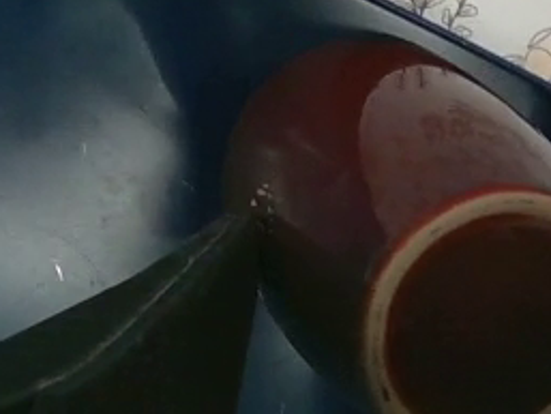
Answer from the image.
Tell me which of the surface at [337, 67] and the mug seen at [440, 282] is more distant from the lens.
The surface at [337, 67].
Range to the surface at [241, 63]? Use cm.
Approx. 19.3 centimeters.
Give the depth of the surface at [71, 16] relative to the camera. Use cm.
Approx. 18.8 centimeters.
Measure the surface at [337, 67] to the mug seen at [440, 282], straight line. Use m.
Approx. 0.071 meters.
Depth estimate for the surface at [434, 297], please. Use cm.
Approx. 11.6 centimeters.
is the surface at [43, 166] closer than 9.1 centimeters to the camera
No.
